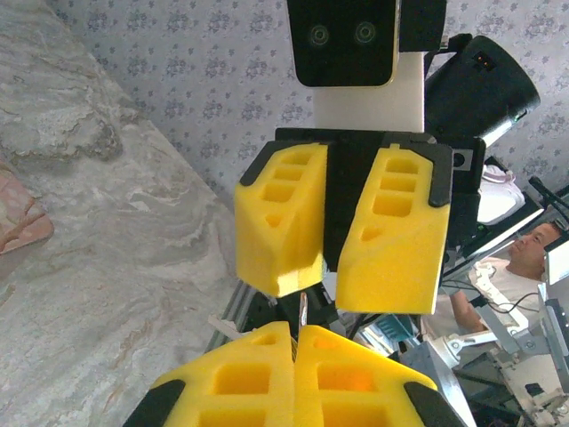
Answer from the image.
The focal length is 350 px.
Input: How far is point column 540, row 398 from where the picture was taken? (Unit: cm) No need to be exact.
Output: 293 centimetres
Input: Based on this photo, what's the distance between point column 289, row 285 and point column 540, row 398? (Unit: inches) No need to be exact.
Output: 152 inches
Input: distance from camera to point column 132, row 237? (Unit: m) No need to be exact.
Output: 0.47 metres
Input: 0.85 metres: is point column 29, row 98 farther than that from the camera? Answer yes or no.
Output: No
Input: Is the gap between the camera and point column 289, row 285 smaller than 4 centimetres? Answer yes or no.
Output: No
